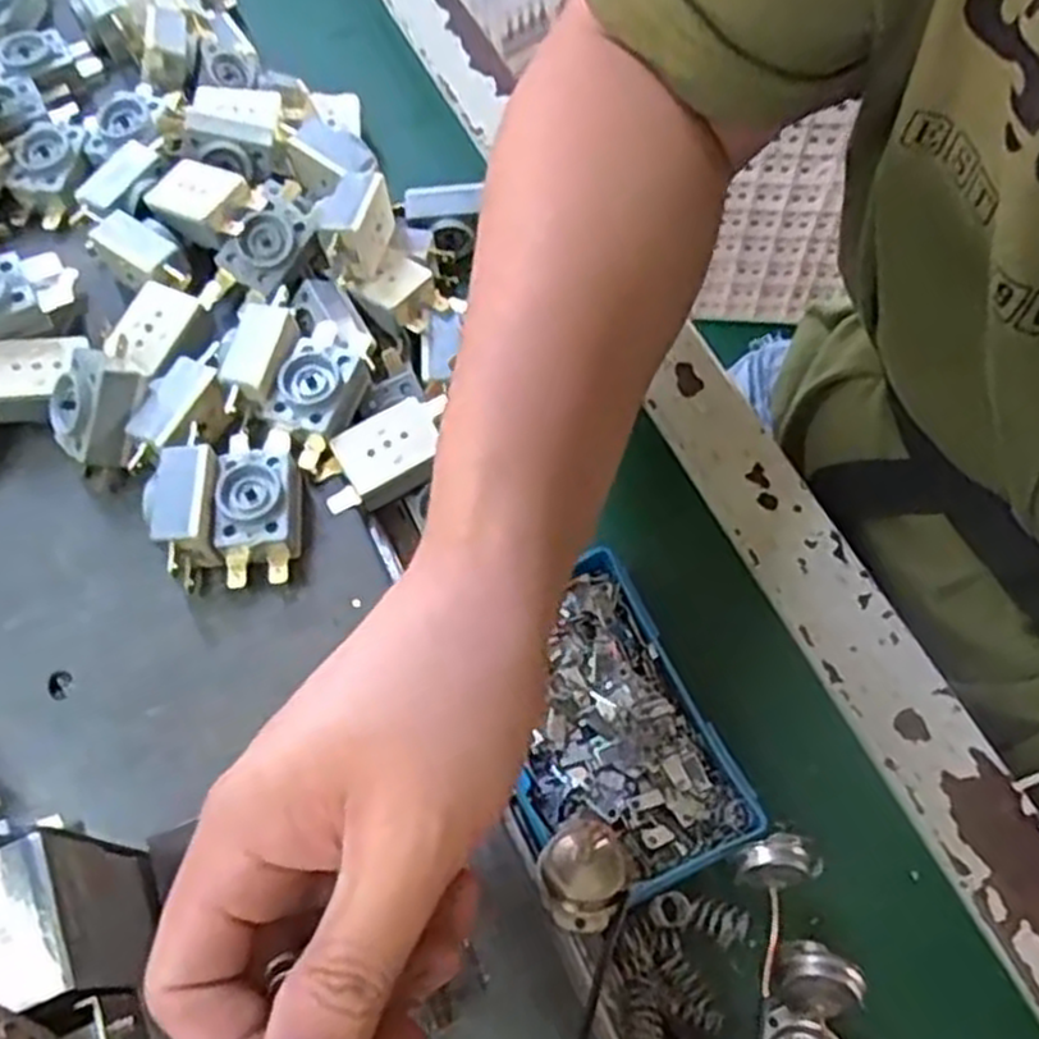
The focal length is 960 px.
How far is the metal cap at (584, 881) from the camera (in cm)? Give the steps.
Endpoints: (585, 813), (585, 934)
True size ≈ 3.7 cm
Size in pixels = 934 − 813 = 121 px
Distance from the camera = focal length × true size ÷ size in pixels = 960 × 3.7 ÷ 121 = 29.4 cm
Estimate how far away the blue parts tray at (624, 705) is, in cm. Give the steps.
Endpoints: (578, 563), (744, 844)
True size ≈ 11.5 cm
Size in pixels = √((744 − 578)² + (844 − 563)²) = 326 px
Distance from the camera = focal length × true size ÷ size in pixels = 960 × 11.5 ÷ 326 = 33.9 cm
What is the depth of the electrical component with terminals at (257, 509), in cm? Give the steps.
Endpoints: (241, 430), (241, 589)
True size ≈ 5.8 cm
Size in pixels = 589 − 430 = 159 px
Distance from the camera = focal length × true size ÷ size in pixels = 960 × 5.8 ÷ 159 = 35.0 cm
